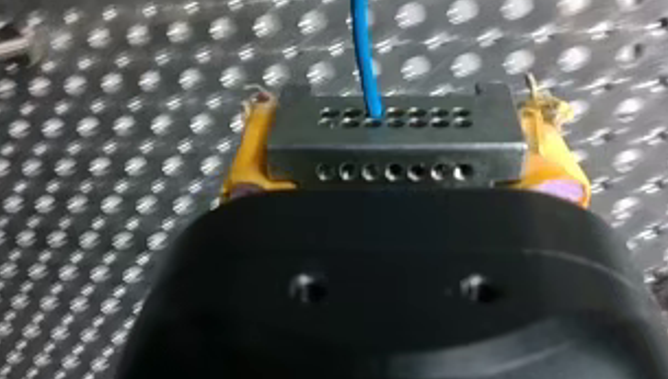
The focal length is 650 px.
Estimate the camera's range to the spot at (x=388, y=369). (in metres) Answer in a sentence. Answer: From the viewpoint of this photo, the spot at (x=388, y=369) is 0.069 metres away.
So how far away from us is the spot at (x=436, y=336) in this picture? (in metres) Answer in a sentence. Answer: The spot at (x=436, y=336) appears at a camera distance of 0.072 metres.
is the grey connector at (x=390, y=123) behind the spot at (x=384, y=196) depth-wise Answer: yes
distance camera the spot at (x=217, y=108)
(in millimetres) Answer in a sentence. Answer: The spot at (x=217, y=108) appears at a camera distance of 303 millimetres.
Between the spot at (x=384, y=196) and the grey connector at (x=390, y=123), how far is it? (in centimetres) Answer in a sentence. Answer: Measured point to point, the grey connector at (x=390, y=123) and the spot at (x=384, y=196) are 3.6 centimetres apart.
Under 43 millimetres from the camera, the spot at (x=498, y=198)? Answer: no
